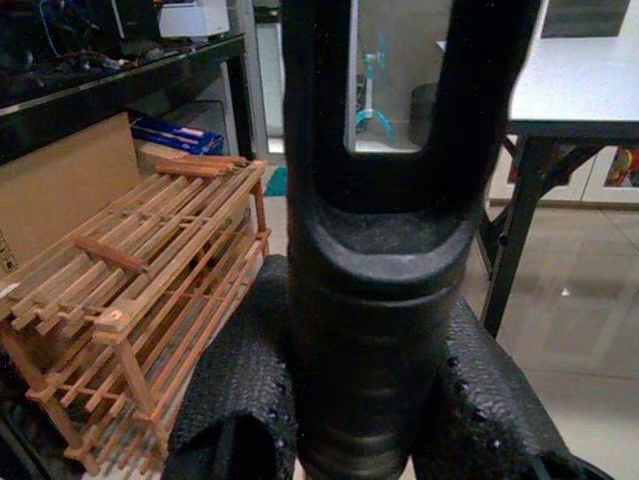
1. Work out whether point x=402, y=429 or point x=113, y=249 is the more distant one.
Point x=113, y=249, I'd say.
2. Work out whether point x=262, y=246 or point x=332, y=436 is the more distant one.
Point x=262, y=246, I'd say.
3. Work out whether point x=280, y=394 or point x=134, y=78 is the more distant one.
Point x=134, y=78, I'd say.
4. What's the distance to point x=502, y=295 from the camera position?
It's roughly 65.0 centimetres from the lens.
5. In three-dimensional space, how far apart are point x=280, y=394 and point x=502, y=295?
I get 67.2 centimetres.
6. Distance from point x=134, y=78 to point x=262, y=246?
roughly 52.0 centimetres
